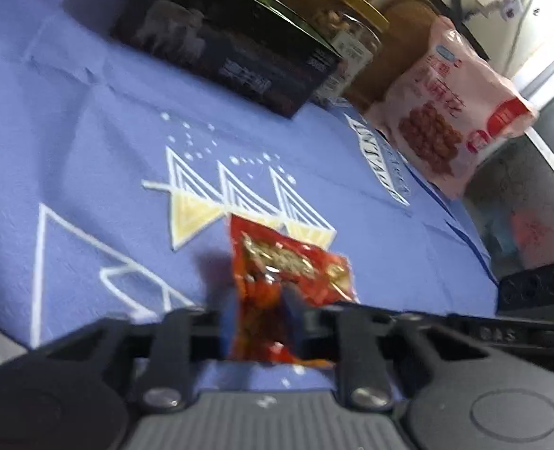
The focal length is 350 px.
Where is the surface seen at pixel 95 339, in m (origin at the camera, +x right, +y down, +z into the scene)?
(-0.047, 0.030, 0.079)

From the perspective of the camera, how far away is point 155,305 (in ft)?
0.446

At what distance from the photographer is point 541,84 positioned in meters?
0.582

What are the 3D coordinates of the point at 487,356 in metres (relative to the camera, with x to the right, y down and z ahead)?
(0.051, 0.032, 0.070)

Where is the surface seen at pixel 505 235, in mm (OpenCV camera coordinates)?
(499, 27, 655)

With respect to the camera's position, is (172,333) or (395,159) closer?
(172,333)

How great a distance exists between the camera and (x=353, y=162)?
38.0 centimetres

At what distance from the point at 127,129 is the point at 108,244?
7.8cm

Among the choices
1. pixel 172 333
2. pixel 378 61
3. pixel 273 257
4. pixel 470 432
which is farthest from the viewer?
pixel 378 61

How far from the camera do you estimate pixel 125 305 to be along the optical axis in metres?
0.127

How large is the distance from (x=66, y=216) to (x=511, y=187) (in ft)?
2.629

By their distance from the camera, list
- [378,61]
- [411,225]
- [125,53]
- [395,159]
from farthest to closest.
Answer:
[378,61] → [395,159] → [411,225] → [125,53]

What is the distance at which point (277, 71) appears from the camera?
0.301 m

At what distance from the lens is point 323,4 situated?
0.383 meters

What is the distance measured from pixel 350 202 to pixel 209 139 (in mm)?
145

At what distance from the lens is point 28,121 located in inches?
5.32

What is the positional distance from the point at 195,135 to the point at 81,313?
14.3cm

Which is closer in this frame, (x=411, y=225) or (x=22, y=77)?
(x=22, y=77)

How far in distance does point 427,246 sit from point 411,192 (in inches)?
4.00

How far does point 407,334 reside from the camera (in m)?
0.088

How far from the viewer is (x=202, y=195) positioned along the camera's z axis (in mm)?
194

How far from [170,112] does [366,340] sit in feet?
0.627

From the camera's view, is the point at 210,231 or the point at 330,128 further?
the point at 330,128
